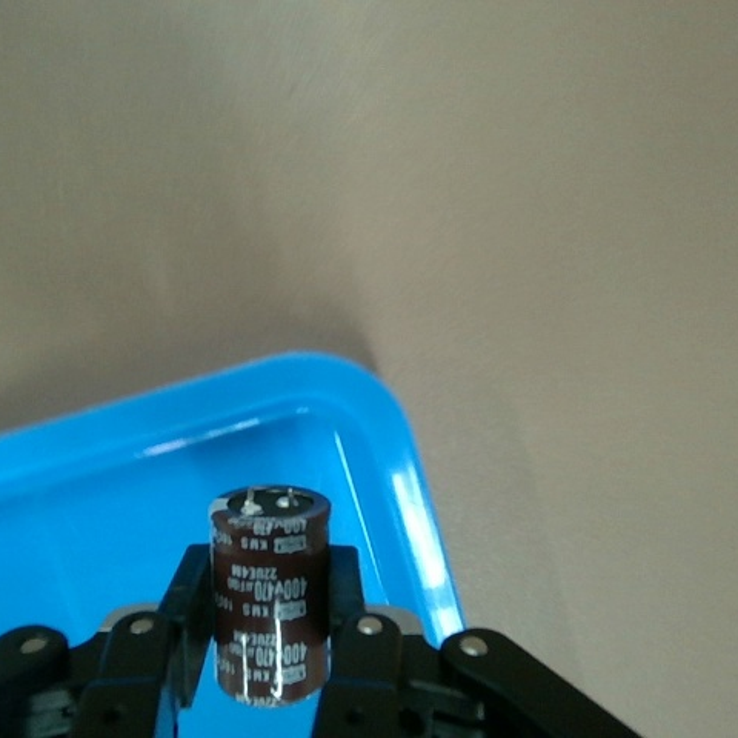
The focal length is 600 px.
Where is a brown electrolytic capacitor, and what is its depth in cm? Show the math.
Location: (271, 591)
Opposite edges: (269, 486), (269, 706)
Apparent size = 706 - 486 = 220 px
Real size ≈ 5.1 cm
Depth = focal length * real size / apparent size = 600 * 5.1 / 220 = 13.9 cm
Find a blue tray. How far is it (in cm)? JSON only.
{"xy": [412, 491], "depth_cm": 19.2}
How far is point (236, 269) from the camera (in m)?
0.217
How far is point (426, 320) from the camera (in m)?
0.218
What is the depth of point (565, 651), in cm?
23.3
